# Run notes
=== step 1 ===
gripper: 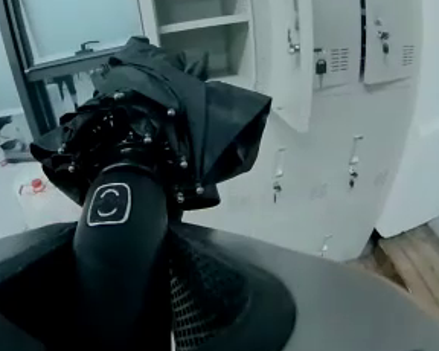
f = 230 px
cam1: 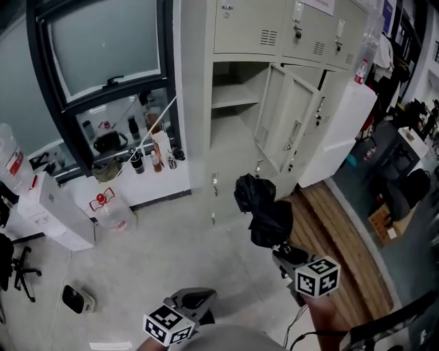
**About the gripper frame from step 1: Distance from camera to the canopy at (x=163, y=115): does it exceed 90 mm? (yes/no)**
Yes

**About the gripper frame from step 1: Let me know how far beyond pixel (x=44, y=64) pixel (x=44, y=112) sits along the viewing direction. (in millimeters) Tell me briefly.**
Pixel (x=44, y=112) sits 209 mm further back.

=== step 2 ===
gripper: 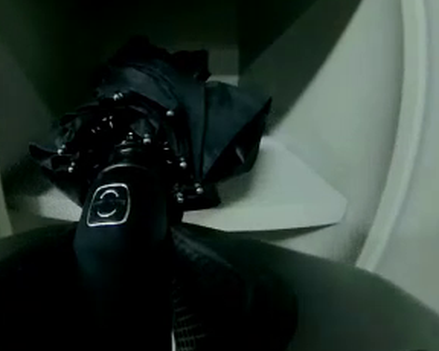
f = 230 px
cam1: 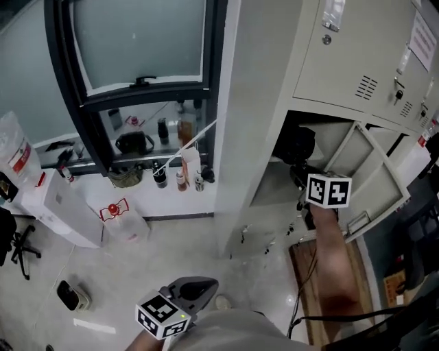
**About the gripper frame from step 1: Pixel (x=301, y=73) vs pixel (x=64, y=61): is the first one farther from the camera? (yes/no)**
No

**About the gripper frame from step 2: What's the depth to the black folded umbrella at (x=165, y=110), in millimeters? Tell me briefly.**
The camera is 116 mm from the black folded umbrella at (x=165, y=110).

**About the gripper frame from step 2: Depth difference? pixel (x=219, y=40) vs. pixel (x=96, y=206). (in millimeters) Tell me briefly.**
358 mm farther.

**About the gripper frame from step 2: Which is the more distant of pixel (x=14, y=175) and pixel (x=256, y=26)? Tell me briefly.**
Pixel (x=256, y=26) is more distant.

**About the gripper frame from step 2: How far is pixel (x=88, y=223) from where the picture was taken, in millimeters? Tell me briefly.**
82 mm, roughly.

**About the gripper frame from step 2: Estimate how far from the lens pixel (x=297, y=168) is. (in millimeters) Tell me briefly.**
241 mm.

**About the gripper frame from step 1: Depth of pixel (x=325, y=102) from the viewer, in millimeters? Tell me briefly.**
Roughly 687 mm.

